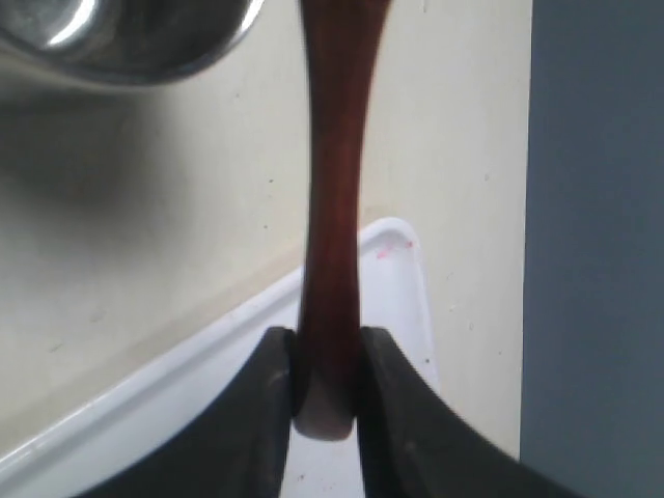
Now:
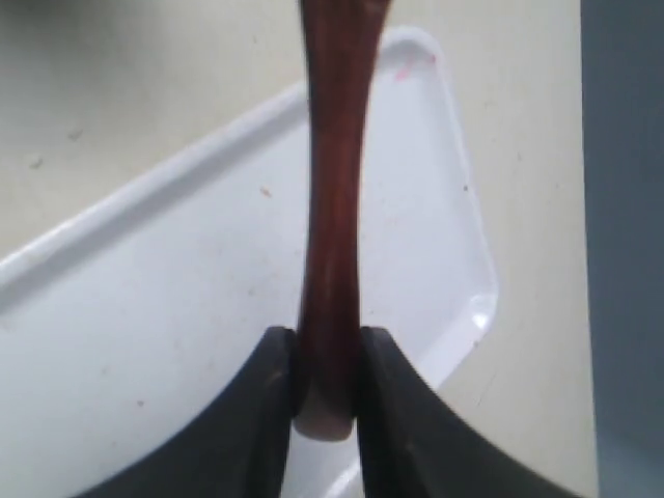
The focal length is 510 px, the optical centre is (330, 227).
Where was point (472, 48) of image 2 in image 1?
[439, 230]
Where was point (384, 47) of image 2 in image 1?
[372, 236]
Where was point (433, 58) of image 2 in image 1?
[410, 244]
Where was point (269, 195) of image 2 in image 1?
hidden
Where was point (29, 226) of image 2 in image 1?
[35, 413]
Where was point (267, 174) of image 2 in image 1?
hidden
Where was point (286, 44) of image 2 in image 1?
[292, 232]
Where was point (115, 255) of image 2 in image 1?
[109, 438]
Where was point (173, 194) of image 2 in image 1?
[175, 374]
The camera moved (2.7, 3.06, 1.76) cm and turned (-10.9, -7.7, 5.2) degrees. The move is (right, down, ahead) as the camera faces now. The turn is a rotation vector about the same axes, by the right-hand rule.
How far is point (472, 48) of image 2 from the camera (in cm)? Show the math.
Match in image 1: (439, 230)
Lens distortion: small
Corrected for the turn = (439, 230) rotated by (10.9, 7.7, -5.2) degrees = (512, 116)
Disparity in y = 116 - 48 = 68 px
Pixels from centre = 116 - 227 = -111 px
Depth = (focal length × move down - pixels from centre × move ahead) / disparity = (510 × 3.06 - (-111) × 1.76) / 68 = (1560.6 - (-195.36)) / 68 = 1755.96 / 68 = 25.8 cm
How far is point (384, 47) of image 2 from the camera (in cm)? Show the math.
Match in image 1: (372, 236)
Lens distortion: small
Corrected for the turn = (372, 236) rotated by (10.9, 7.7, -5.2) degrees = (440, 130)
Disparity in y = 130 - 47 = 83 px
Pixels from centre = 130 - 227 = -97 px
Depth = (focal length × move down - pixels from centre × move ahead) / disparity = (510 × 3.06 - (-97) × 1.76) / 83 = (1560.6 - (-170.72)) / 83 = 1731.32 / 83 = 20.9 cm
